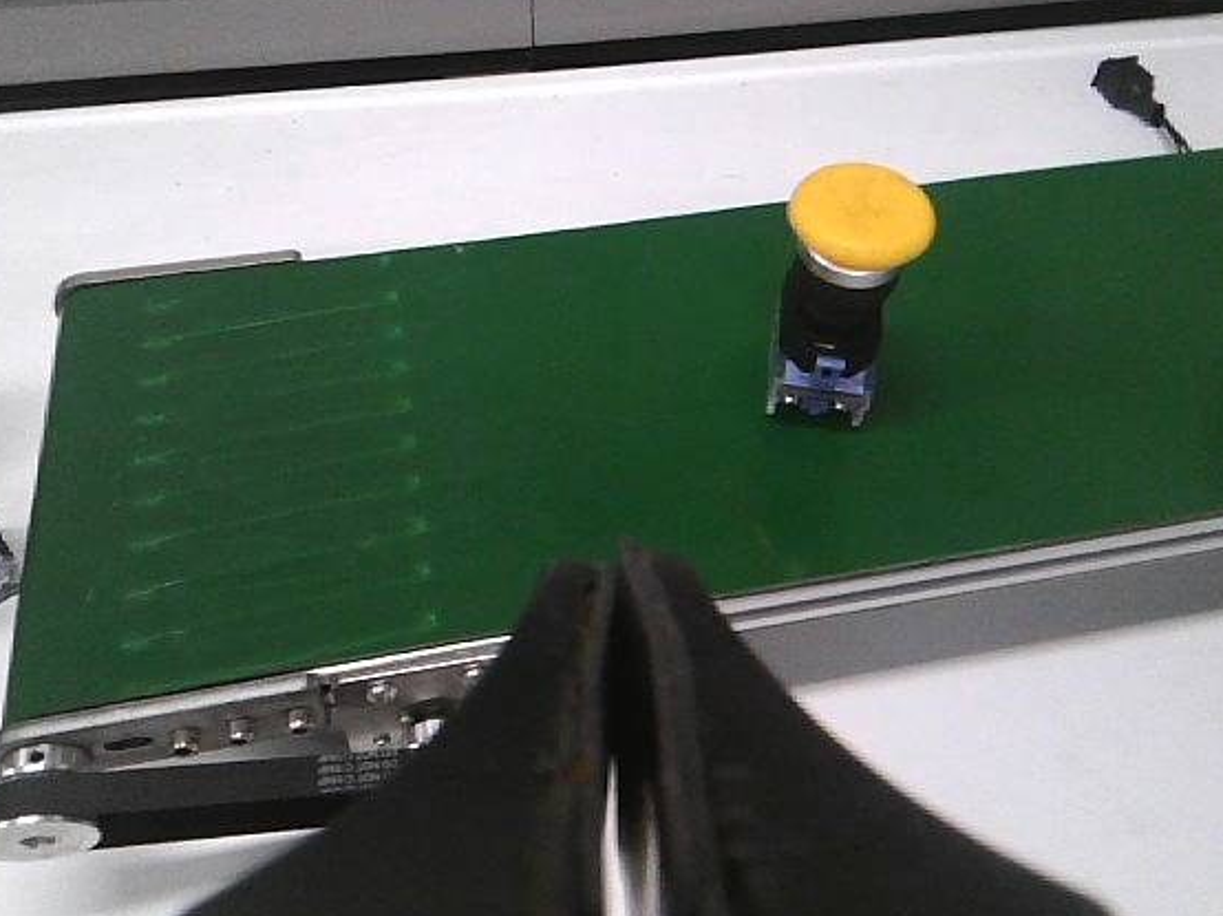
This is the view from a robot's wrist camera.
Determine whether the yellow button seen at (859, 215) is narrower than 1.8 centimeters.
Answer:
No
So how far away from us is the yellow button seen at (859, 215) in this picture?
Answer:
Roughly 10.8 inches from the viewpoint.
